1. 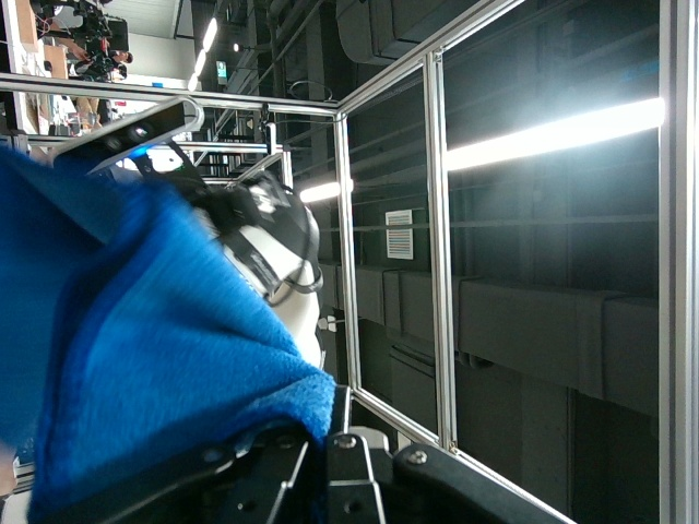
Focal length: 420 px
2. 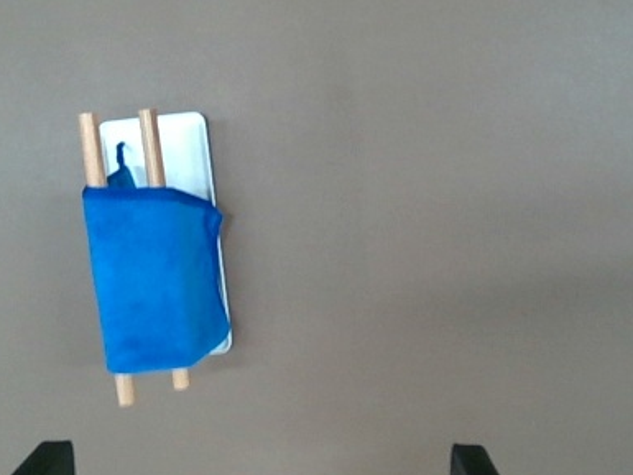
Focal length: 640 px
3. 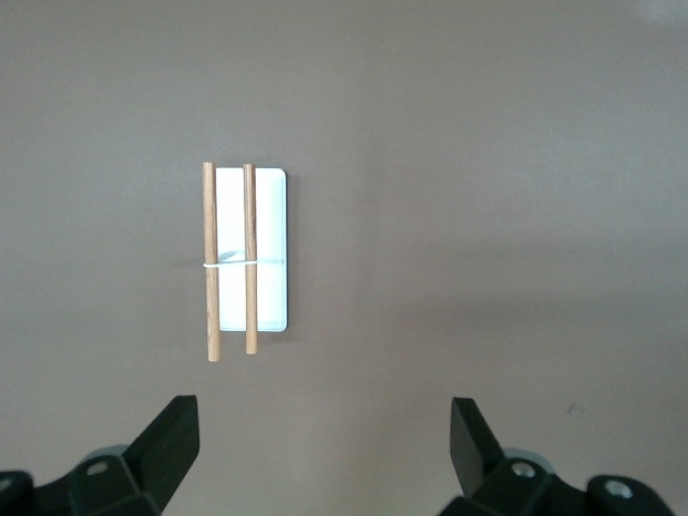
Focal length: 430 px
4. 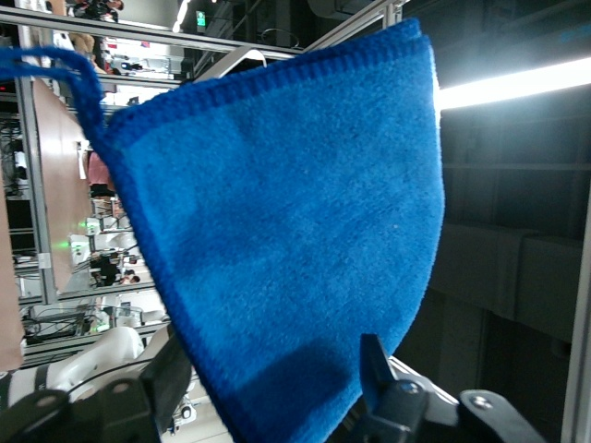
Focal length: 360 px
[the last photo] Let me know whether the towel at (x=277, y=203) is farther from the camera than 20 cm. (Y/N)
N.
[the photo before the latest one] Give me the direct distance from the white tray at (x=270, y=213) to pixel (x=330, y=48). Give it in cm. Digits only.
24.9
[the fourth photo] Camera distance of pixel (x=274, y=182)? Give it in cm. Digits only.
11.9
